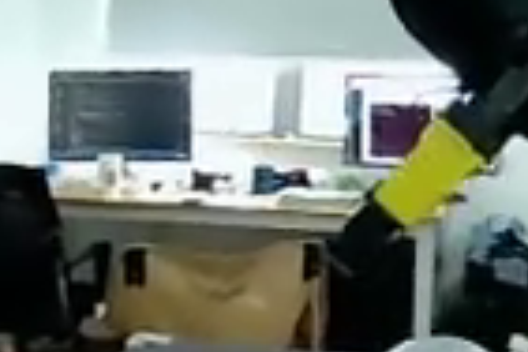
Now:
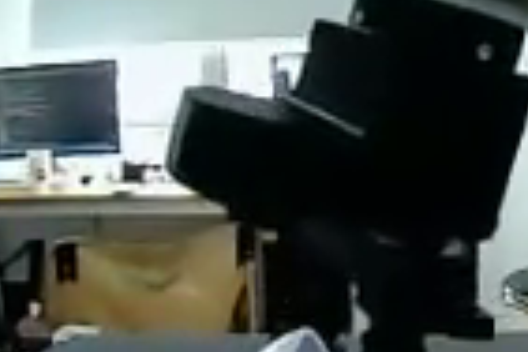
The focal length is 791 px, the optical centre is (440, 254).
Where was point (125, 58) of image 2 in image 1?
[200, 68]
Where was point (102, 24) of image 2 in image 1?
[180, 34]
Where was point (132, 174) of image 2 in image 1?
[202, 182]
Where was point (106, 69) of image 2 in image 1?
[181, 79]
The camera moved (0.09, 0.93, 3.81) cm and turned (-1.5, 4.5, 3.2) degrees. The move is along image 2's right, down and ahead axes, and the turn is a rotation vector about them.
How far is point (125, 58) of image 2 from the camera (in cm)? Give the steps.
In image 1: (200, 68)
Lens distortion: too large to triangulate
Depth ≈ 277.2 cm
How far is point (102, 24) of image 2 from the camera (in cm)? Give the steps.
In image 1: (180, 34)
Lens distortion: too large to triangulate
Depth ≈ 274.8 cm
